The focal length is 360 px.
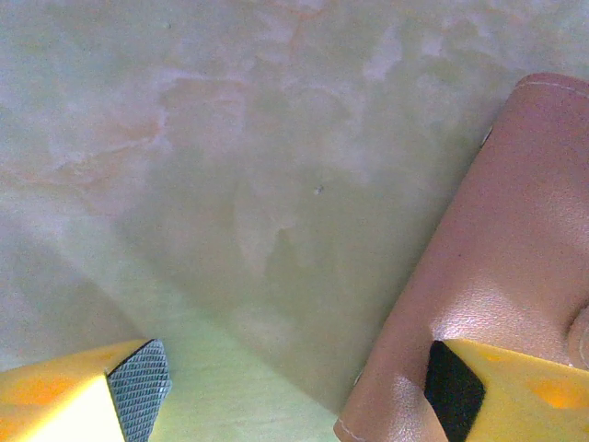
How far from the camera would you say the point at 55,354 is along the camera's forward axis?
89 mm

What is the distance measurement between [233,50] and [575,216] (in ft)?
0.32

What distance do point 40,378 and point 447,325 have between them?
92 mm

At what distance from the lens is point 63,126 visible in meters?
0.09

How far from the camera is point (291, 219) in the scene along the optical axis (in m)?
0.10

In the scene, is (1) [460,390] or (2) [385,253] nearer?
(1) [460,390]

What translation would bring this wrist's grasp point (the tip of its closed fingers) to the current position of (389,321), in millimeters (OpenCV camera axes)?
(25, -2, 3)

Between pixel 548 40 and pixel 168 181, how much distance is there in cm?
11.3

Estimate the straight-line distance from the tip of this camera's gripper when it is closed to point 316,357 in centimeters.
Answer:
1.0

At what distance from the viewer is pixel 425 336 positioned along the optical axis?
0.09 metres

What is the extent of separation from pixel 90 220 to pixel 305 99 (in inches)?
2.41

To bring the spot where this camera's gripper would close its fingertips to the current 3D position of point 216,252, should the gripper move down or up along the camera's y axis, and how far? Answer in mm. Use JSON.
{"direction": "up", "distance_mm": 22}

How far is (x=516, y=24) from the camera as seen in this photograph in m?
0.10

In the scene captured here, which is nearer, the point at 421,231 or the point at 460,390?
the point at 460,390

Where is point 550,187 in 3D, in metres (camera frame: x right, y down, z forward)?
(0.066, -0.009, 0.092)

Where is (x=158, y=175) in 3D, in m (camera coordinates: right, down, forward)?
(-0.034, -0.011, 0.089)

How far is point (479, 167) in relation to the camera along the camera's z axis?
97 millimetres

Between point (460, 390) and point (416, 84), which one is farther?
point (416, 84)

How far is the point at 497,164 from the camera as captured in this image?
0.308 feet

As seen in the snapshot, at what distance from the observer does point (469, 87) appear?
3.94 inches

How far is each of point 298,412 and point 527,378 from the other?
0.06 m

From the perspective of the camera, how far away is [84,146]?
0.09 m

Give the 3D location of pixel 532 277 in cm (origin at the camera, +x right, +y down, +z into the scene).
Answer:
(6.2, 1.5, 9.3)

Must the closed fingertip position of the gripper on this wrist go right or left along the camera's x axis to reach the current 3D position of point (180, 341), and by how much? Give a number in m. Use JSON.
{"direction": "left", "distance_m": 0.031}

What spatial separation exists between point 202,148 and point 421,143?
5.9 centimetres
